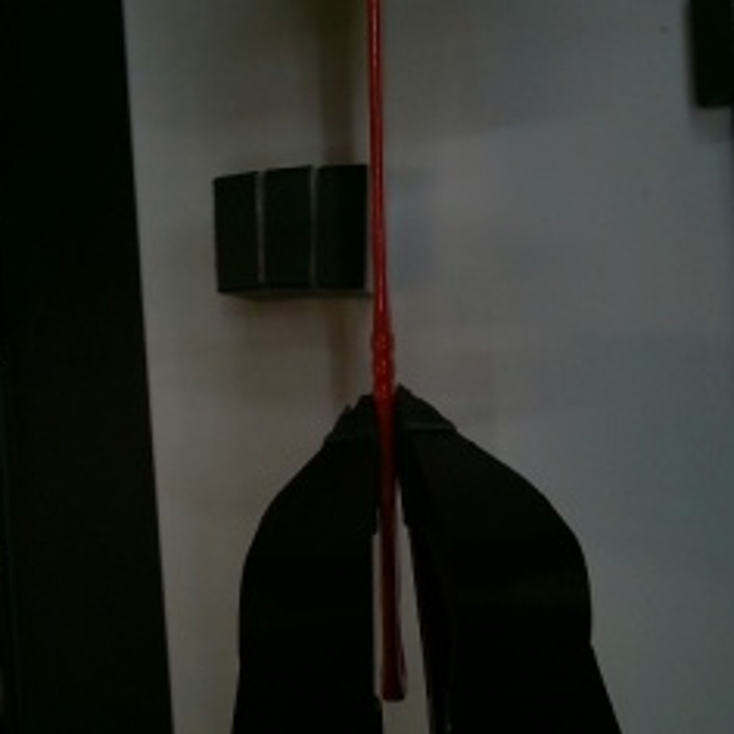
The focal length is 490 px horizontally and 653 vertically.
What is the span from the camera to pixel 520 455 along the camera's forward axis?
21.8 cm

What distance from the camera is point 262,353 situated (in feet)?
0.797

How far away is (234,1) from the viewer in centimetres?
24.4

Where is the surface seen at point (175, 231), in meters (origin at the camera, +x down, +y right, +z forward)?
(-0.053, -0.100, 0.253)

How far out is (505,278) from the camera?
218mm

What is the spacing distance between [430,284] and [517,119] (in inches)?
2.61

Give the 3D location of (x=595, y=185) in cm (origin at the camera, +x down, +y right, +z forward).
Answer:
(-5.8, 9.8, 20.9)

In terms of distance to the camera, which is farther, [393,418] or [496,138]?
[496,138]

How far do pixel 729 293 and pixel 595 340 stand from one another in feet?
0.171

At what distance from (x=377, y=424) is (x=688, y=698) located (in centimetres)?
18.4

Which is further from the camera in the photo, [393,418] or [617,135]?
[617,135]

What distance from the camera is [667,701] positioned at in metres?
0.205

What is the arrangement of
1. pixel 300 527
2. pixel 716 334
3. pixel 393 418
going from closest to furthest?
pixel 300 527 → pixel 393 418 → pixel 716 334

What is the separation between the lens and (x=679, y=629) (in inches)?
8.01

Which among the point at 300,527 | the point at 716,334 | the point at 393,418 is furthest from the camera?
the point at 716,334

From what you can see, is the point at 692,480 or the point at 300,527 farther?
the point at 692,480

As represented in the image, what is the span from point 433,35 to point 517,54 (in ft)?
0.125

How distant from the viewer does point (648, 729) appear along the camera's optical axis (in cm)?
20.7

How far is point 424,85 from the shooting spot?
8.76 inches

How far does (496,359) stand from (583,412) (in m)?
0.041

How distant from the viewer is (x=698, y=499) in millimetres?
201

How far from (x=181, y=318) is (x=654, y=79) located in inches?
9.21

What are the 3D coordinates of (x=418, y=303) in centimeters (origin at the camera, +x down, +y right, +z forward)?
(-2.2, 2.4, 22.6)
